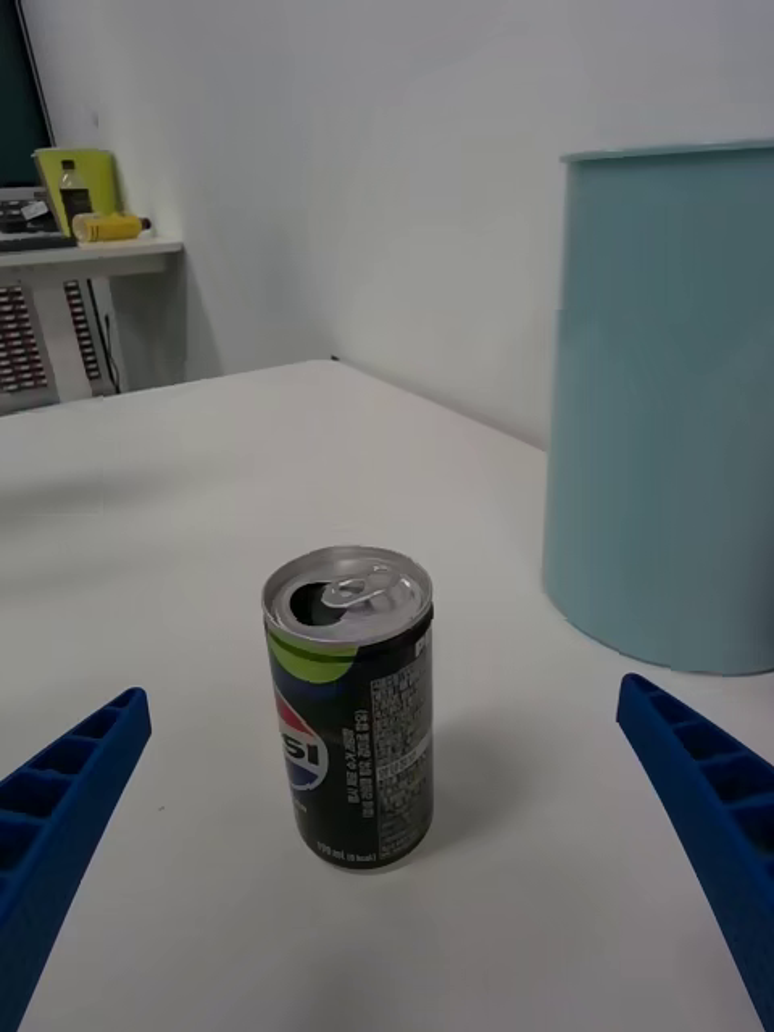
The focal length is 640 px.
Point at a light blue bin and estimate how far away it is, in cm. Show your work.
Pixel: (660, 507)
Edges: (658, 152), (658, 663)
Apparent size = 663 - 152 = 511 px
Real size: about 21.9 cm
Depth = focal length * real size / apparent size = 640 * 21.9 / 511 = 27.4 cm
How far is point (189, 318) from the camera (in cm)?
154.1
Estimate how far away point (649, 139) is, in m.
0.406
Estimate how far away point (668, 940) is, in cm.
19.6
